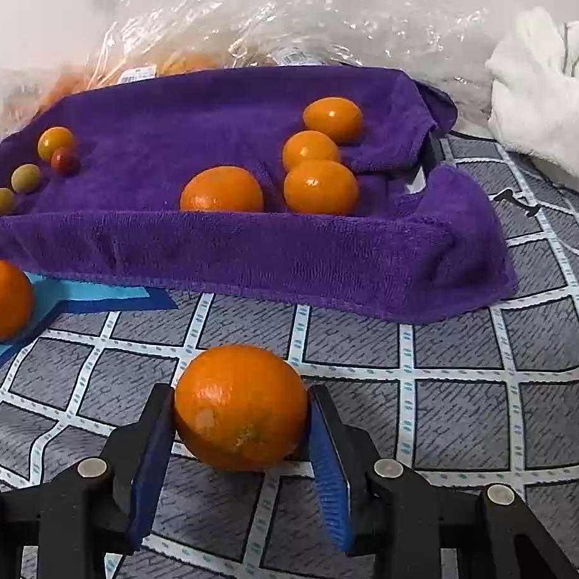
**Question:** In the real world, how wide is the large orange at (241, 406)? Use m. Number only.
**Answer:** 0.038

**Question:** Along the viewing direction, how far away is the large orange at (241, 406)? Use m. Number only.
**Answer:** 0.099

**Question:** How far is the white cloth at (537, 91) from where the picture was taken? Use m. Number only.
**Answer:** 0.172

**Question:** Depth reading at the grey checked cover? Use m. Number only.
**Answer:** 0.107

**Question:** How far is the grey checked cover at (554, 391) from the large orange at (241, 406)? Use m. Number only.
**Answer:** 0.119

